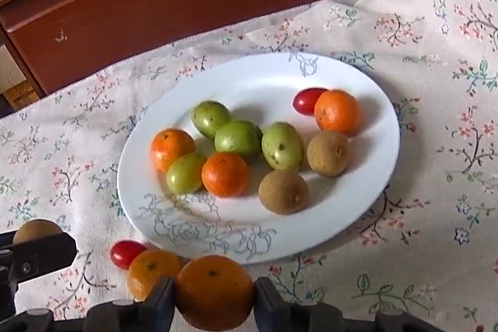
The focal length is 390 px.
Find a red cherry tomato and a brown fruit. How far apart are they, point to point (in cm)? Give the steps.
Red cherry tomato: pixel (305, 100), depth ≈ 27.1 cm
Brown fruit: pixel (282, 192), depth ≈ 22.0 cm
Offset across the image ≈ 7.2 cm
Depth offset = 27.1 - 22.0 = 5.1 cm
Straight-line distance = sqrt(offset across the image^2 + depth offset^2) = sqrt(7.2^2 + 5.1^2) = 8.8 cm
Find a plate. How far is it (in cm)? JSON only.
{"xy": [259, 86], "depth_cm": 32.0}
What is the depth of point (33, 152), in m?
0.38
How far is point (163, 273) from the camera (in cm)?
20.9
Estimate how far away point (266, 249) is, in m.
0.21
